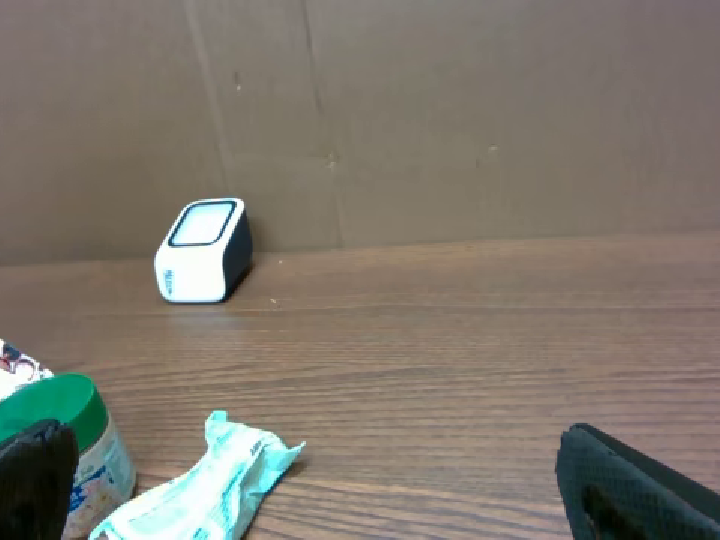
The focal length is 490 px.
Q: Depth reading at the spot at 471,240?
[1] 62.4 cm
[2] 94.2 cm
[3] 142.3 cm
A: [1]
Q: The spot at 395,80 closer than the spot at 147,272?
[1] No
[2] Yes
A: [2]
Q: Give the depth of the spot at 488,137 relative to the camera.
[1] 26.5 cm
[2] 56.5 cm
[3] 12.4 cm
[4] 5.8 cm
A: [2]
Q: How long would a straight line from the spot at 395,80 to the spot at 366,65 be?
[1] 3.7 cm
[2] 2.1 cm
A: [1]
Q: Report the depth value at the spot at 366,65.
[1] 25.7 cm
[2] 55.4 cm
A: [2]
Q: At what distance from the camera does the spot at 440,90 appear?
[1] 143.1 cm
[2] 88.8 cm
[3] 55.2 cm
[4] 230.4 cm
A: [3]
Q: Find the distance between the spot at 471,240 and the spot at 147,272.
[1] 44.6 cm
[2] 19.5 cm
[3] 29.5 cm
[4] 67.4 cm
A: [1]
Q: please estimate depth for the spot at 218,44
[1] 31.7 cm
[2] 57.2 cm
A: [2]
